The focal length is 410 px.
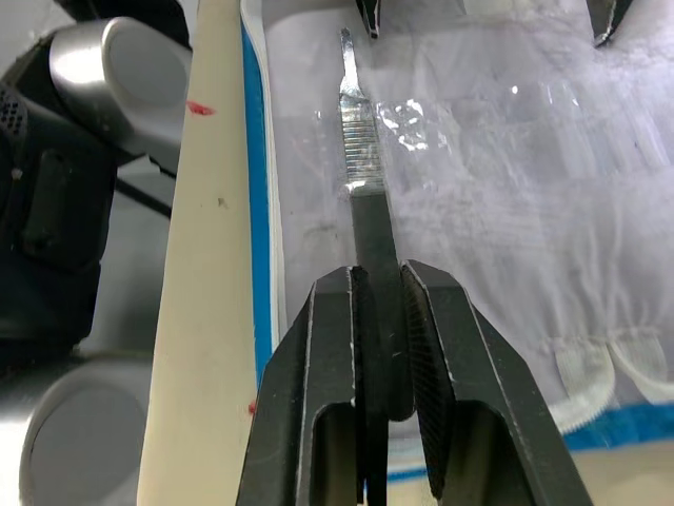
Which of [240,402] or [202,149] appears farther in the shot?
[202,149]

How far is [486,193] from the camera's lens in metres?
0.12

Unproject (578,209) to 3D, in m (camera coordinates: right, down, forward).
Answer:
(0.071, -0.011, 0.121)

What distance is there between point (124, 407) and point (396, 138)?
0.757ft

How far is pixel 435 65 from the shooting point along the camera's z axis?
137 millimetres

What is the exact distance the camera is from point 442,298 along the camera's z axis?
74 millimetres

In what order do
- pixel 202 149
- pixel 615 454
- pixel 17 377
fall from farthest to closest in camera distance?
pixel 17 377 → pixel 202 149 → pixel 615 454

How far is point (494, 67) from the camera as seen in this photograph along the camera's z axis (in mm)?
137

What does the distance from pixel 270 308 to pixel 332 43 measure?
9.1 cm

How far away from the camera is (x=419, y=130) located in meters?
0.13

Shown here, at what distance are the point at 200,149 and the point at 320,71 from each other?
0.154 feet

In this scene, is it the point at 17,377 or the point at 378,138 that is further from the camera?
the point at 17,377

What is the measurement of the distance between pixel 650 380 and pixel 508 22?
120 mm

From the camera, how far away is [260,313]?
115 millimetres

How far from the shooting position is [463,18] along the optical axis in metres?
0.14

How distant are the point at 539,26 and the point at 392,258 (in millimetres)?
102

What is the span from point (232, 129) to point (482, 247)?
0.285ft

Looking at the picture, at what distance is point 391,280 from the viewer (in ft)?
0.34

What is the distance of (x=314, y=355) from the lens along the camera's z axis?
64mm

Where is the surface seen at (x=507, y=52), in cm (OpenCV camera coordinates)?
(5.7, -6.6, 13.9)

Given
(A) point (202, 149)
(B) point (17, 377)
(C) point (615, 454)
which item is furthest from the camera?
(B) point (17, 377)

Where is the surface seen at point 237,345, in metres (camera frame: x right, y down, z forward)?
(-0.028, 0.027, 0.117)
